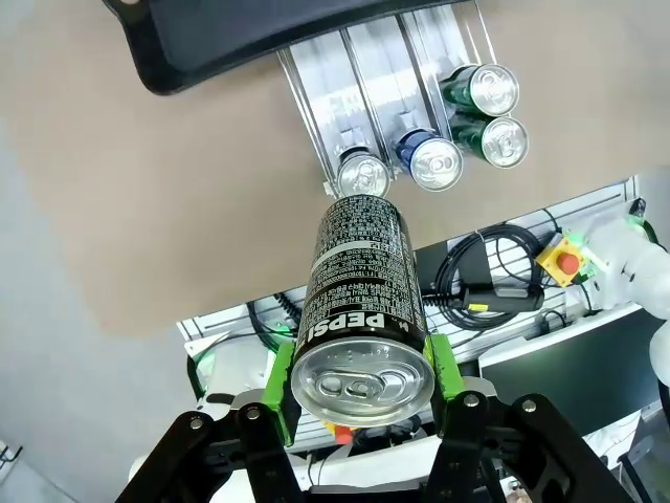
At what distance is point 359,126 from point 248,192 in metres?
0.17

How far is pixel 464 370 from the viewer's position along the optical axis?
0.78 meters

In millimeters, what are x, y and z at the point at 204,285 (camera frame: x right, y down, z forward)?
(-200, 46, 563)

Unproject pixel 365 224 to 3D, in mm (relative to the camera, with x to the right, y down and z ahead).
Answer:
(14, -14, 170)

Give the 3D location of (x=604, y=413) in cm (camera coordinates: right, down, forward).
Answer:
(70.2, 40.8, 74.6)

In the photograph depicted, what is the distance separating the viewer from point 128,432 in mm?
2058

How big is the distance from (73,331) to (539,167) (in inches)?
87.61

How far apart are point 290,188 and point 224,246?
13.2 centimetres

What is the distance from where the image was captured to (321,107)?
0.45 m

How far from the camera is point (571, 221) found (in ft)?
2.15

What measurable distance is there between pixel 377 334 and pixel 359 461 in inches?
34.60

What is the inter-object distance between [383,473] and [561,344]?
1.706 ft

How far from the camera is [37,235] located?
1516 millimetres

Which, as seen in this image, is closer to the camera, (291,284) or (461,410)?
(461,410)

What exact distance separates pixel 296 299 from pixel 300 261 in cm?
21.6

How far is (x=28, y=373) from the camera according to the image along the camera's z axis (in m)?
1.93

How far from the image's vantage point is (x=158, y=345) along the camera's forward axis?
68.68 inches

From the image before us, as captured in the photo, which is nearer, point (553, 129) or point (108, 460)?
point (553, 129)

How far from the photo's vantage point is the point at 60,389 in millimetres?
1952

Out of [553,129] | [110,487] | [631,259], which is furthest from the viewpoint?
[110,487]

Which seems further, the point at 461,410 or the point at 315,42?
the point at 315,42

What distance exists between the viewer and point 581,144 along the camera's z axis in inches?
18.16

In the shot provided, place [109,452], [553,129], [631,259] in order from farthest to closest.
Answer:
[109,452], [631,259], [553,129]
